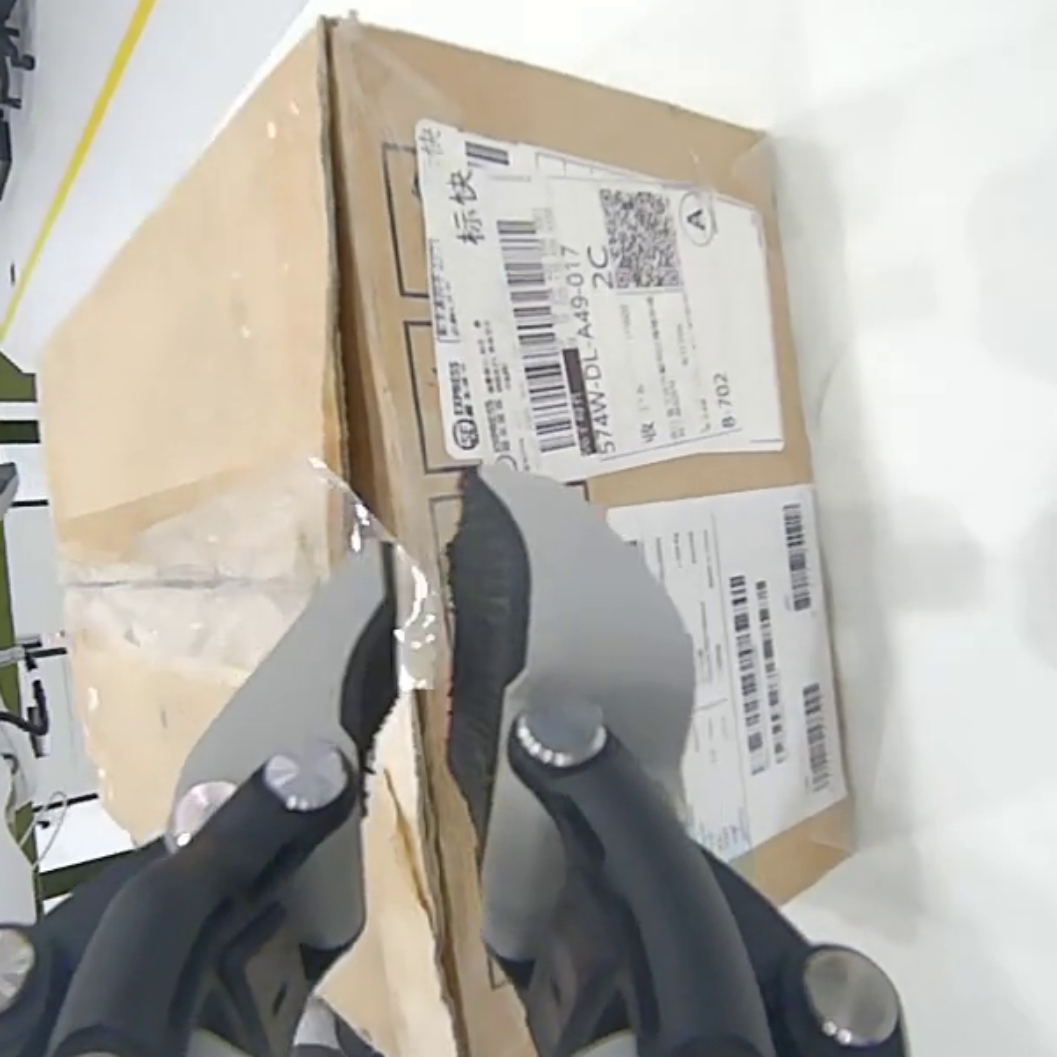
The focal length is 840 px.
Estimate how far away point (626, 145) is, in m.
0.229
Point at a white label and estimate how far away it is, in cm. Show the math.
Pixel: (604, 308)
Edge pixels: (587, 162), (617, 470)
Apparent size = √((617 - 587)² + (470 - 162)²) = 309 px
Real size ≈ 8.2 cm
Distance = focal length · real size / apparent size = 840 · 8.2 / 309 = 22.3 cm
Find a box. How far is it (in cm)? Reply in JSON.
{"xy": [284, 322], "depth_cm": 19.6}
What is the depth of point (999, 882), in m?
0.232
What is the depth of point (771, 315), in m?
0.261
